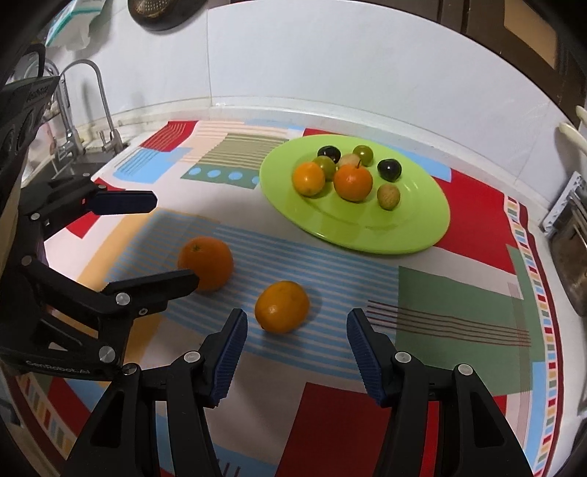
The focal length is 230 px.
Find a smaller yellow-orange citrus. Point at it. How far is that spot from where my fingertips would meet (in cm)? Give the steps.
Where the fingertips would meet: pixel (299, 314), depth ≈ 12.9 cm
Smaller yellow-orange citrus: pixel (281, 306), depth ≈ 12.8 cm
Ahead = object depth - fingertip depth = 12.8 - 12.9 = -0.1 cm
Right of the fingertips ≈ -1.0 cm
Down from the fingertips ≈ -0.5 cm
Straight-line distance = sqrt(ahead^2 + right^2 + down^2) = sqrt((-0.1)^2 + (-1.0)^2 + (-0.5)^2) = 1.1 cm
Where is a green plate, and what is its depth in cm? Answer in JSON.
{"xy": [403, 227], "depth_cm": 19.6}
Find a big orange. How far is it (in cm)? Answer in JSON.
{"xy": [205, 267], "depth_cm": 13.7}
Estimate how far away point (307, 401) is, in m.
0.115
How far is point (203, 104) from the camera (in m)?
0.327
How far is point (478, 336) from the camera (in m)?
0.139
